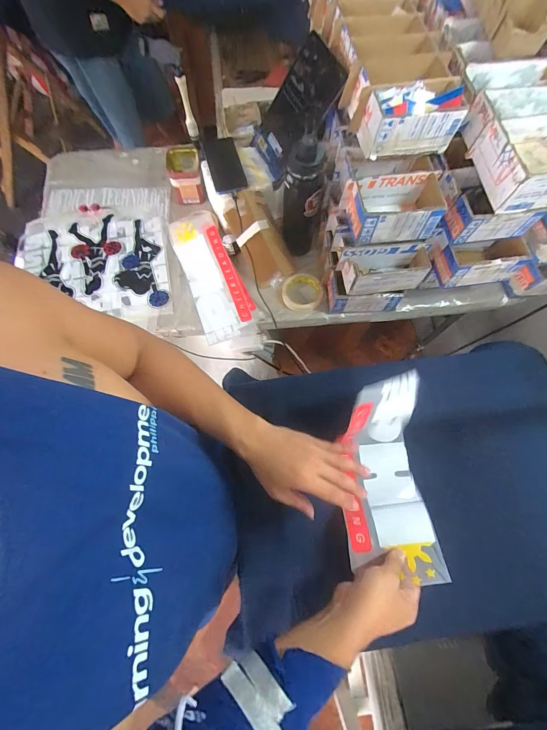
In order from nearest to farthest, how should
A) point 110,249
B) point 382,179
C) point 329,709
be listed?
point 382,179 → point 110,249 → point 329,709

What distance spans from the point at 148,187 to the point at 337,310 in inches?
25.84

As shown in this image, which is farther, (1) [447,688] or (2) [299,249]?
(2) [299,249]

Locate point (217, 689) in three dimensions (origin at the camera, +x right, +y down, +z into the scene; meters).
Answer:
(-0.056, 0.327, 0.318)

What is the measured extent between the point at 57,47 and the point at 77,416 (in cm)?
170.6

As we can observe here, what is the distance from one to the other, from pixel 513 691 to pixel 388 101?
0.983 meters

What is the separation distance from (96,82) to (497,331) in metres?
1.640

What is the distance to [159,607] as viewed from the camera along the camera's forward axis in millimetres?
240

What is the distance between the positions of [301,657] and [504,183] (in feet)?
2.454

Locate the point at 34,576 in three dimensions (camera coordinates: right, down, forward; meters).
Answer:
(-0.126, 0.111, 0.165)

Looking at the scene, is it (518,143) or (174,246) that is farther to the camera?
(174,246)

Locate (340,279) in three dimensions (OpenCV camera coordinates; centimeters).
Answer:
(15.0, -19.1, 70.4)

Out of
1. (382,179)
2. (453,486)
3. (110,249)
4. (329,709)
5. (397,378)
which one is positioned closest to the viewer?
(397,378)

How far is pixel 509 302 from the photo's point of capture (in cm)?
79.0

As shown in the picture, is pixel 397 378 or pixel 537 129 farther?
pixel 537 129

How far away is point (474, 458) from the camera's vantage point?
0.542 meters

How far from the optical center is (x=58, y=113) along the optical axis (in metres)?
2.024

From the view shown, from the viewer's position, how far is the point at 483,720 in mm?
471

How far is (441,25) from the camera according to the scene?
2.097 ft

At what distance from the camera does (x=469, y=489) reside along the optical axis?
1.759 ft

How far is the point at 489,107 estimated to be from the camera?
54.5cm

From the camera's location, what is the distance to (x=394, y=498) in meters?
0.484

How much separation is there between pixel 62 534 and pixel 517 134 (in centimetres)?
85.3
